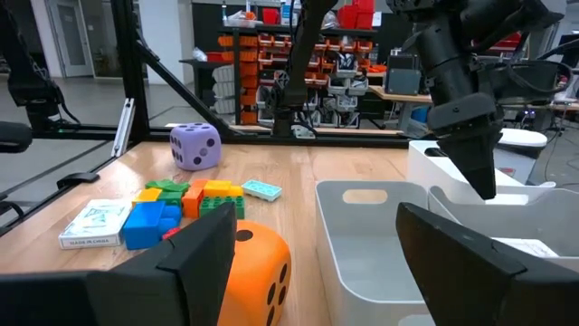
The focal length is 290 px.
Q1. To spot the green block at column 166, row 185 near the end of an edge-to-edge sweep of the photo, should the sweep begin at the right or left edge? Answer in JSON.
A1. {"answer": "right"}

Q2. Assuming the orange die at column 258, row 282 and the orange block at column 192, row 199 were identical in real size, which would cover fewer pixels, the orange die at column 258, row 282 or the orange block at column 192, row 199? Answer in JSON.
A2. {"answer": "the orange block"}

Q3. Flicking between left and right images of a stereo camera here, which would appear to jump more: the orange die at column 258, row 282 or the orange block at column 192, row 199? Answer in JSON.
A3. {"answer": "the orange die"}

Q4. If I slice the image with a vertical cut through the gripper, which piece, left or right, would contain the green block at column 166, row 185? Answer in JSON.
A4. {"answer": "left"}

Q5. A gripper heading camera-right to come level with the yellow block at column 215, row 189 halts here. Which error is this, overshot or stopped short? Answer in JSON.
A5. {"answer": "overshot"}

